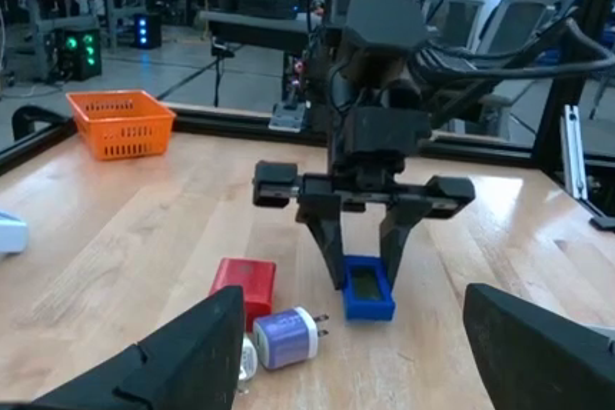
Question: Camera-to-red block at column 240, row 272 range? Answer in m.
Answer: 0.347 m

Question: What does the blue-edged rectangle at column 368, row 290 measure across? Answer in m.
Answer: 0.036 m

Question: So which is further, the orange bin or the blue-edged rectangle at column 368, row 290?
Answer: The orange bin

